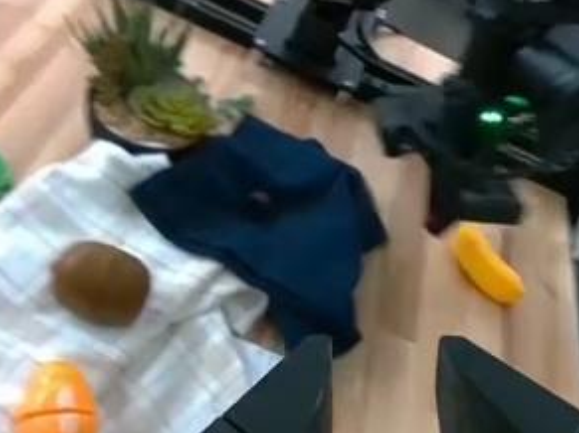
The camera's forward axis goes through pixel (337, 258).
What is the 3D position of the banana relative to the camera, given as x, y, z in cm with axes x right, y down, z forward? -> (14.6, 1.1, 63.8)
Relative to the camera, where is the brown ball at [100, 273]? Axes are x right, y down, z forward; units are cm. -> (-15.7, 1.0, 42.9)
